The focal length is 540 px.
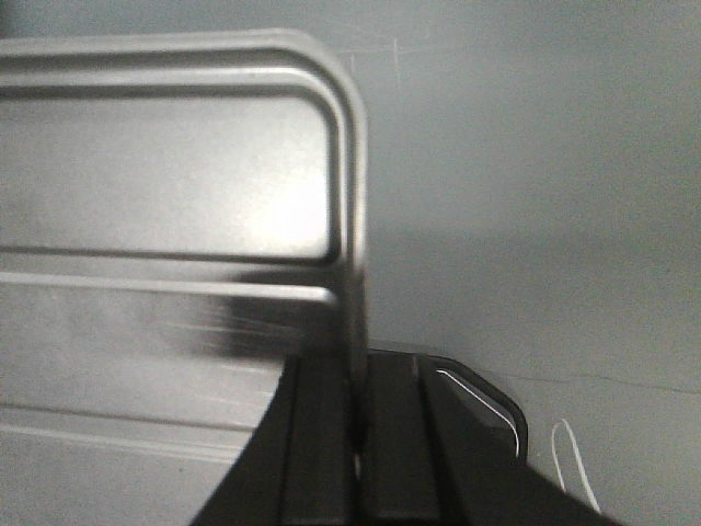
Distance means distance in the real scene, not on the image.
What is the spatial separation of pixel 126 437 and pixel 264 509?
10.6 centimetres

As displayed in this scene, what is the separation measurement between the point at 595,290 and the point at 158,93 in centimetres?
96.4

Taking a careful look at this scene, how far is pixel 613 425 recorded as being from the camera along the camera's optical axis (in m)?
0.971

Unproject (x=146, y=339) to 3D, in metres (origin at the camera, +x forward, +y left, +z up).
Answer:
(0.152, 0.057, -0.026)

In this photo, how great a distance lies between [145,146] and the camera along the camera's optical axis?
14.4 centimetres

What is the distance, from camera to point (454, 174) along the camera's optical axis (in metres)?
0.930

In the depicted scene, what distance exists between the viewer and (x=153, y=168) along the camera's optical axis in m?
0.145

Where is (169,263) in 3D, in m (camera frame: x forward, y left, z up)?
(0.149, 0.050, -0.005)

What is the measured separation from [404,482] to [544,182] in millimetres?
929

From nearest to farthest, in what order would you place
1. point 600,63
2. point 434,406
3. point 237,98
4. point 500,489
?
point 500,489 → point 434,406 → point 237,98 → point 600,63

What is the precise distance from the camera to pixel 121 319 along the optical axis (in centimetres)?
15.1

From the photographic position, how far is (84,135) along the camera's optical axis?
0.143 metres

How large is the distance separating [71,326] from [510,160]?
0.867 m

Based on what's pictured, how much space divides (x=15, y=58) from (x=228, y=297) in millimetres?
75

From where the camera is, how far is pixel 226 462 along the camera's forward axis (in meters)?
0.156

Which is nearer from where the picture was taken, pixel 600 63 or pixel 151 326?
pixel 151 326

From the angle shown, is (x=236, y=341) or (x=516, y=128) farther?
(x=516, y=128)

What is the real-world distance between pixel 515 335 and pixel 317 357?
95.2 cm

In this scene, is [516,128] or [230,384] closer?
[230,384]

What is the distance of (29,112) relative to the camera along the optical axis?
0.142 meters

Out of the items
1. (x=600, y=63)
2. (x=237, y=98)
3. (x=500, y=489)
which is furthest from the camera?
(x=600, y=63)

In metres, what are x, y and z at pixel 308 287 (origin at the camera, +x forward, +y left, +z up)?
(0.133, 0.010, -0.010)

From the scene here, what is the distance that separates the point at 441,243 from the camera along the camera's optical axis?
39.47 inches
